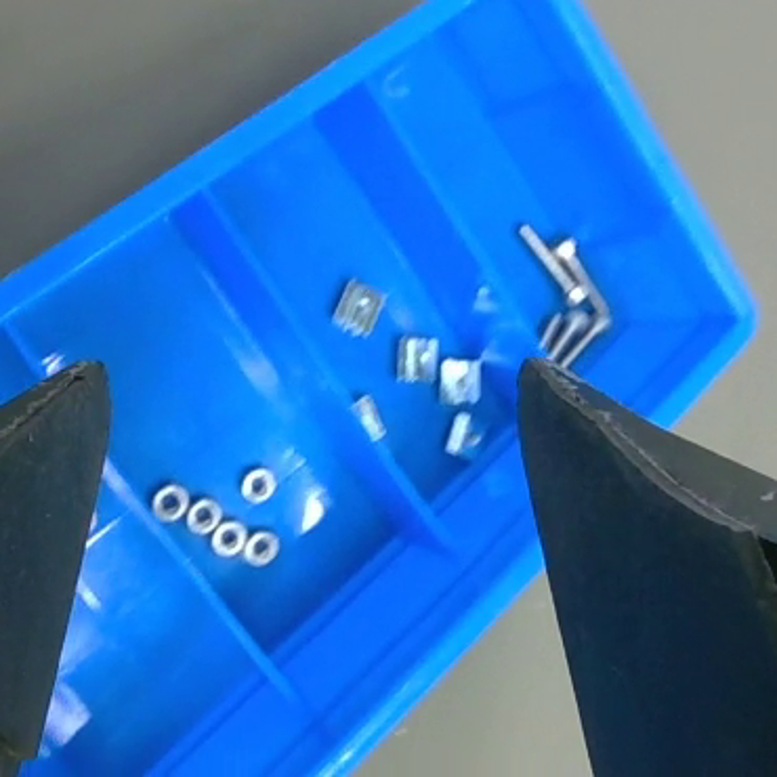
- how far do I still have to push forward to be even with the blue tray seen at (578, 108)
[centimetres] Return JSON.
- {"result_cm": 20.7}
